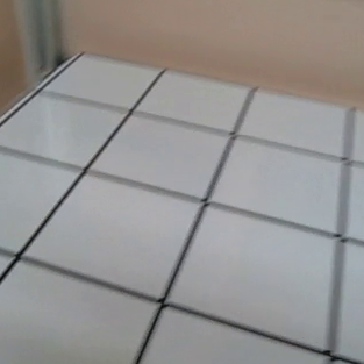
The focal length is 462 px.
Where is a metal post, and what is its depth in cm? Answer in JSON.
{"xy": [34, 7], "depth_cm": 50.1}
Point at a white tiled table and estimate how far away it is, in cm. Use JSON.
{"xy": [249, 298], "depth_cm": 28.2}
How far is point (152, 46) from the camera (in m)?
0.516
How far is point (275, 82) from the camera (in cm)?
49.4
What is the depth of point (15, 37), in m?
0.502
